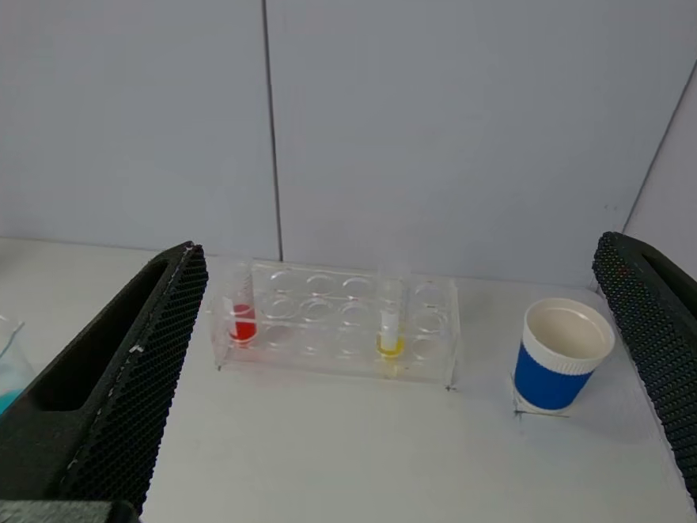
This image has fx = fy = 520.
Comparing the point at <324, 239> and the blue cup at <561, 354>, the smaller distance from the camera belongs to the blue cup at <561, 354>.
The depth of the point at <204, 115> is 547 mm.
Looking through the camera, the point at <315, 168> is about 571 mm away.
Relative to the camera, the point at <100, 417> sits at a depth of 77 mm.
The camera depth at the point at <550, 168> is 541 mm.
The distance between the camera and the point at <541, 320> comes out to 462 mm.
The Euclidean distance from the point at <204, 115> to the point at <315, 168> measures 127 mm.
